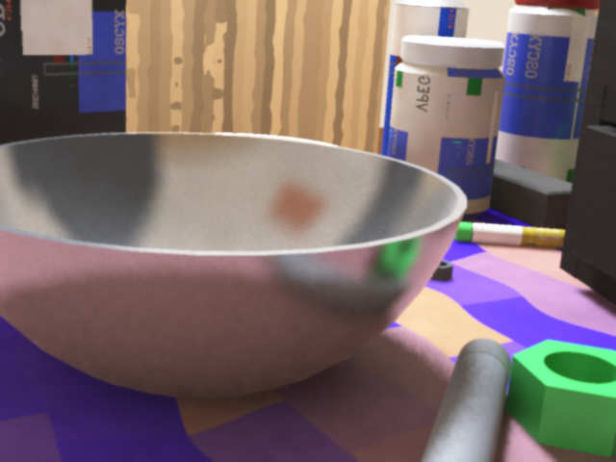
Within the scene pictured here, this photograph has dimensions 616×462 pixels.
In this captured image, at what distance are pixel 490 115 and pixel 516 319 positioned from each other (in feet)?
0.595

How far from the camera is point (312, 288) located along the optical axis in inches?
8.86

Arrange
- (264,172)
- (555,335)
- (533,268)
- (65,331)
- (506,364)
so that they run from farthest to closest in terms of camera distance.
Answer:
(533,268) → (264,172) → (555,335) → (506,364) → (65,331)

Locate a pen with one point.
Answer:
(510, 235)

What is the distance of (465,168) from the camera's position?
51.3 cm

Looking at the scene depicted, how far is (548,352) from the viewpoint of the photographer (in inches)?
11.12

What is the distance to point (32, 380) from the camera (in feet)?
0.930

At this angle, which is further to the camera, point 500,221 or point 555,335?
point 500,221

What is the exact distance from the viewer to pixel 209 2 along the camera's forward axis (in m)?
0.887

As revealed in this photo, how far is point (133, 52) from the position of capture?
2.824ft

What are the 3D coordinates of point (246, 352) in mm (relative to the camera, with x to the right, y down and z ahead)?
(-17, 35, 236)

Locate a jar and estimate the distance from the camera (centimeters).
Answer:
[449, 112], 50.2 centimeters

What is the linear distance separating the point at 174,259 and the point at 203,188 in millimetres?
174

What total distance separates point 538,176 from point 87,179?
0.318 meters

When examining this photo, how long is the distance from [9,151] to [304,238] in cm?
12.9

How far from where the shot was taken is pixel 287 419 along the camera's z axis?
26.9 centimetres

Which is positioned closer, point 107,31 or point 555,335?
point 555,335

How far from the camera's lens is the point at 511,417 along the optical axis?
0.917ft

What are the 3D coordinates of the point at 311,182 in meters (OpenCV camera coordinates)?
(0.002, -0.022, 0.377)
